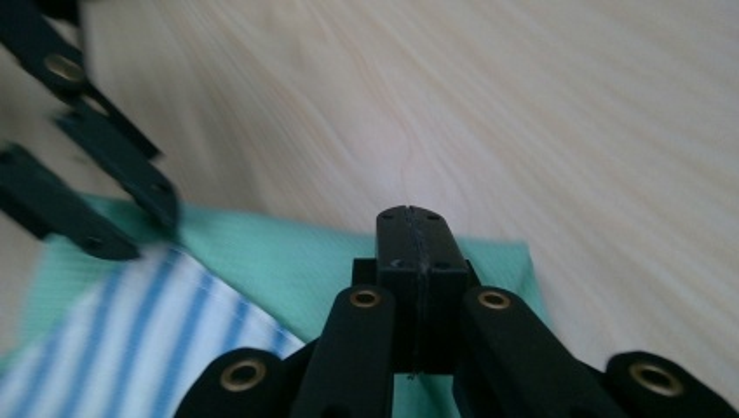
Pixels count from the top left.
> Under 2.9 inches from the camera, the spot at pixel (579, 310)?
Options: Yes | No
No
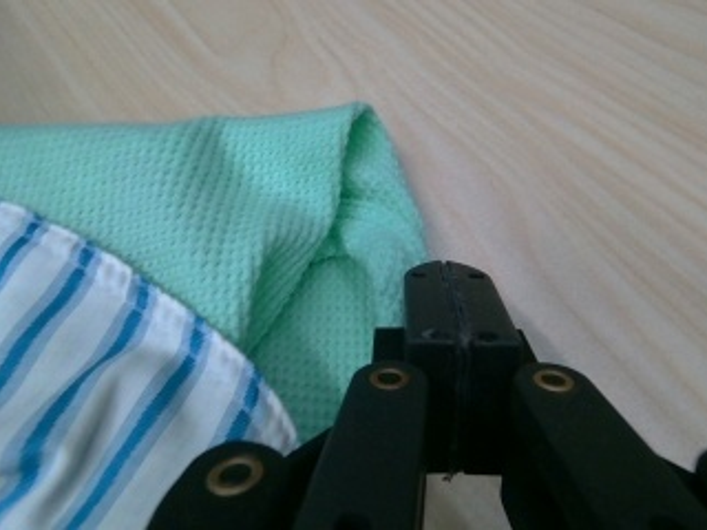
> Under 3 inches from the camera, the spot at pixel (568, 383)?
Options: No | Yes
Yes
